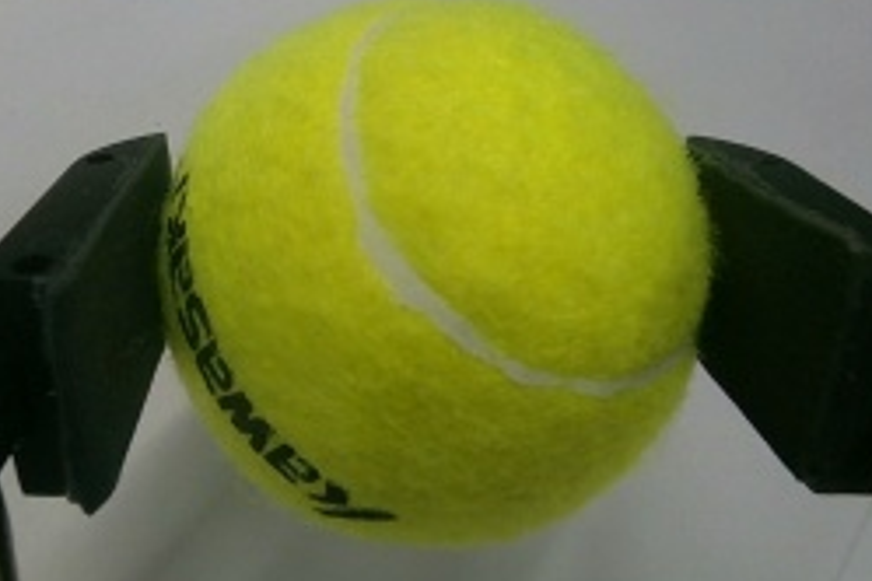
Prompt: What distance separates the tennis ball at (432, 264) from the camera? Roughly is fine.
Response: 8 cm

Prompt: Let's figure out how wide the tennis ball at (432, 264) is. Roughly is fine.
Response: 7 cm

